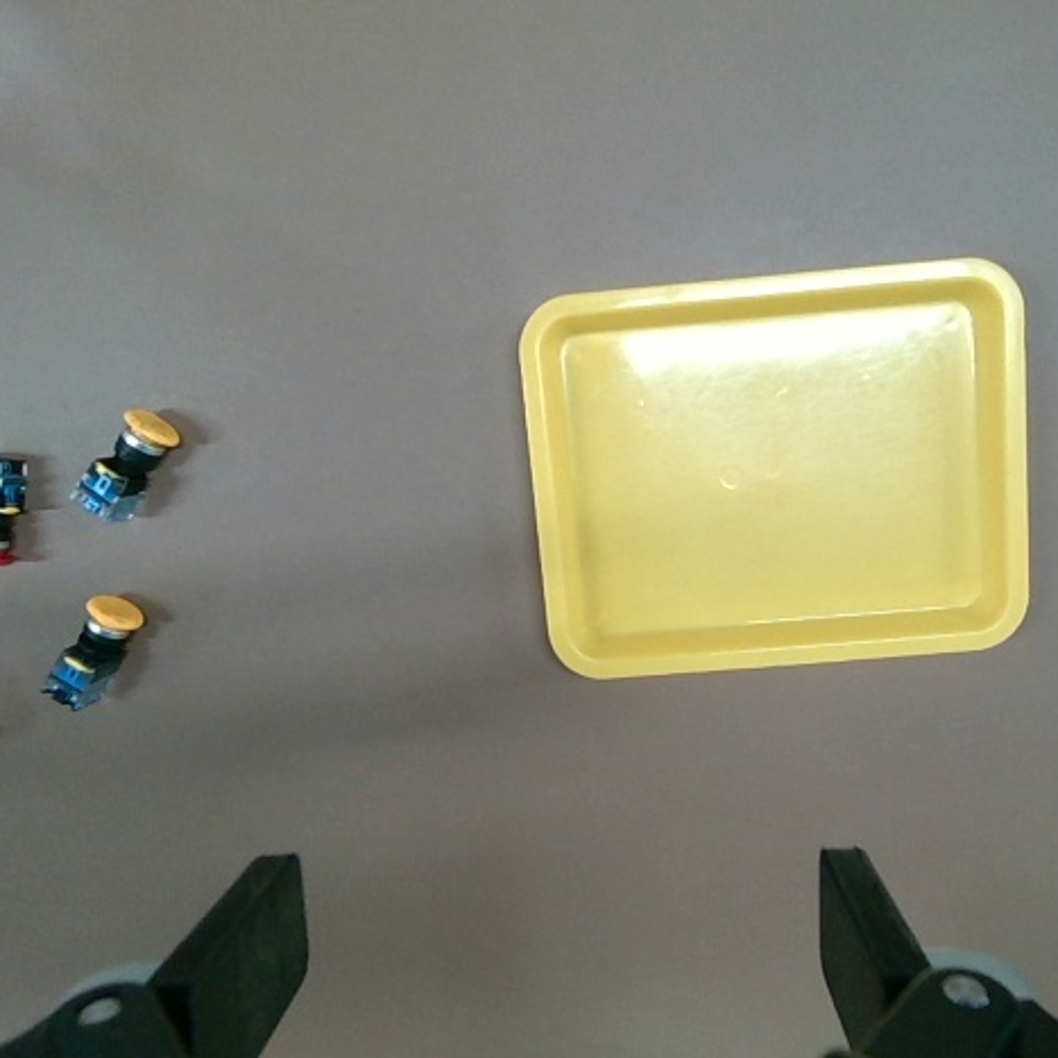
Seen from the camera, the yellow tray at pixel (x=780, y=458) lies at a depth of 24 in.
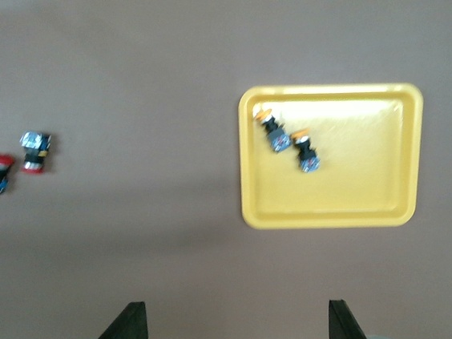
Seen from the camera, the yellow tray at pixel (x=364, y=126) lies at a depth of 23 in.
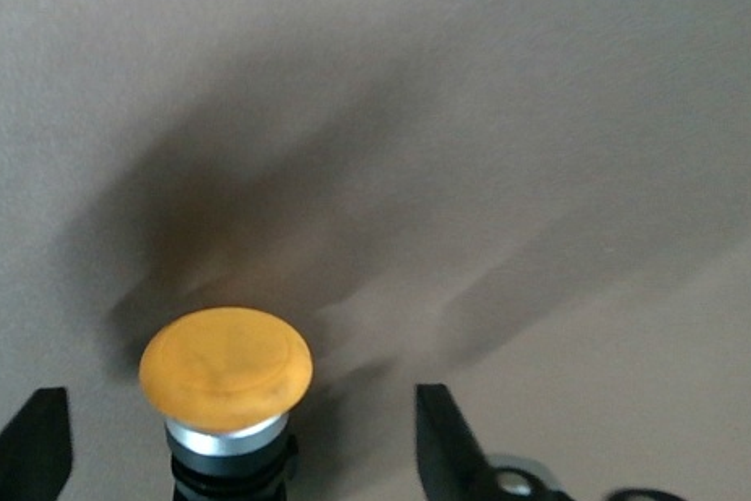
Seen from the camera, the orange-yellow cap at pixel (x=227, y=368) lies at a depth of 5 in.
